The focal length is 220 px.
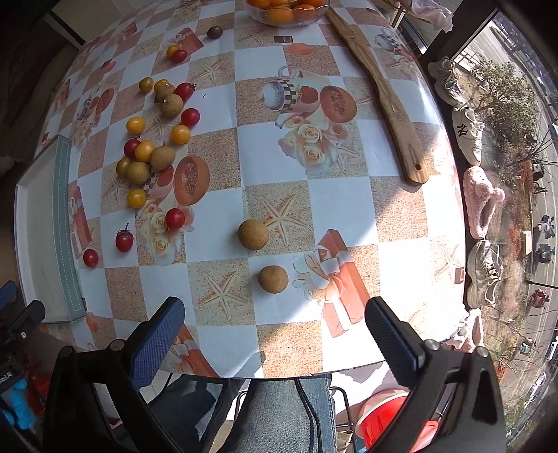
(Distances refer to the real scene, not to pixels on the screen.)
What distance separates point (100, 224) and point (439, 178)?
0.409 meters

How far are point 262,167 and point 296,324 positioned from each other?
0.153m

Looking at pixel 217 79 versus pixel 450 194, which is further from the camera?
pixel 217 79

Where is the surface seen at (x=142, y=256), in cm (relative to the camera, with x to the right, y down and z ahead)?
(-14.4, 2.1, 20.3)

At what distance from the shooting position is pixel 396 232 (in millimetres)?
189

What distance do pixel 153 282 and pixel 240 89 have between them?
0.234m

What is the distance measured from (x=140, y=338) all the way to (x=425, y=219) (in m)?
0.252

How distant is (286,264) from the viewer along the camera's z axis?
7.70 inches

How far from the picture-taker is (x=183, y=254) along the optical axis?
200mm

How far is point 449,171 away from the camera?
0.586 ft

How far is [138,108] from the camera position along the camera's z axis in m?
0.204

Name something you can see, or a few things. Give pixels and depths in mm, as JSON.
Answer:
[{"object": "desk", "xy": [334, 205], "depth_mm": 194}]

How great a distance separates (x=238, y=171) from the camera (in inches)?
7.80

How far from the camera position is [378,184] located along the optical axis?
0.625 ft

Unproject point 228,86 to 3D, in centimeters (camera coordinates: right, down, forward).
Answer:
(-5.3, -17.5, 19.9)

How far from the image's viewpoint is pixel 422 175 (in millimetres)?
177
